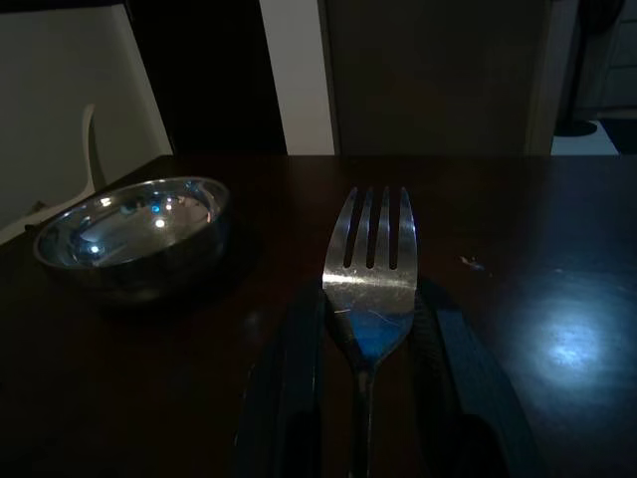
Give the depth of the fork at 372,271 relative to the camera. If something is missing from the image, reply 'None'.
Roughly 10.6 cm.
